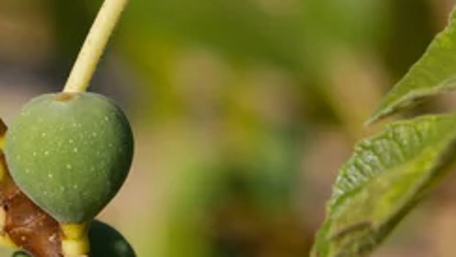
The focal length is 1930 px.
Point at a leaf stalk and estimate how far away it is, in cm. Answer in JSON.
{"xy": [113, 8], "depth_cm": 40.1}
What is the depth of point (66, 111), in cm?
37.8
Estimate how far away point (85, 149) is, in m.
0.374
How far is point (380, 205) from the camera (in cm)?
32.8
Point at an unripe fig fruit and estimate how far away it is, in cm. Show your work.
Pixel: (70, 152)
Edges: (60, 92), (79, 222)
Span in pixels = sqrt((79 - 60)**2 + (222 - 92)**2) = 131 px
Physical span ~ 2.6 cm
Depth = focal length * physical span / span in pixels = 1930 * 2.6 / 131 = 38.3 cm
